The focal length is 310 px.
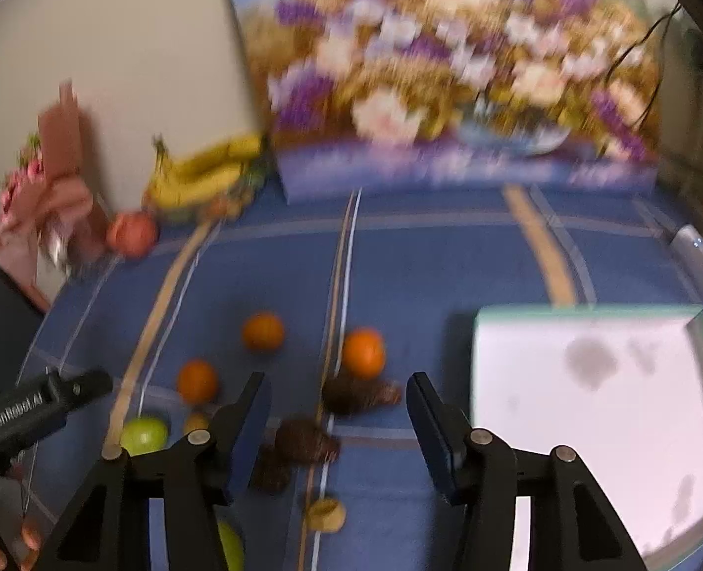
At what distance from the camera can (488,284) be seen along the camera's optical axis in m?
0.25

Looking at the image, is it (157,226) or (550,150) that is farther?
(157,226)

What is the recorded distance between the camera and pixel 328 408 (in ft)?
0.64

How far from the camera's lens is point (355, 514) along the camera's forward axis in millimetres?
158

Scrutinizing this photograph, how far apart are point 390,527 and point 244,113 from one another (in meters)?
0.52

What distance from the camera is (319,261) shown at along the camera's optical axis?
0.31 metres

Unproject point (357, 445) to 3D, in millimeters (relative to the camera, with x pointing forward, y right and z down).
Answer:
(191, 5, 112)

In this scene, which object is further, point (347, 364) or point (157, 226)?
point (157, 226)

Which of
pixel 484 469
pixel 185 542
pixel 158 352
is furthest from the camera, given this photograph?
pixel 158 352

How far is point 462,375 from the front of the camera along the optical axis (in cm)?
21.0

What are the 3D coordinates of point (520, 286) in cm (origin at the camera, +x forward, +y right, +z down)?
(24.4, 15.3, -0.1)

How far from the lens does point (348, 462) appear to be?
184 millimetres

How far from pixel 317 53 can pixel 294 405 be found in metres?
0.37

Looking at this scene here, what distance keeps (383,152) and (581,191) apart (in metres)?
0.29

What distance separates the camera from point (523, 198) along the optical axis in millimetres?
326

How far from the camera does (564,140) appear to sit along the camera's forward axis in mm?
289

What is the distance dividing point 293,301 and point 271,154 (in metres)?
0.28

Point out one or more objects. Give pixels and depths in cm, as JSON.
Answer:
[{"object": "dark fruits", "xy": [308, 438], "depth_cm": 17.7}, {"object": "small yellowish fruit", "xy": [326, 515], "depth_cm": 14.8}, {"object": "white tray", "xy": [585, 406], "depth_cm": 16.6}]
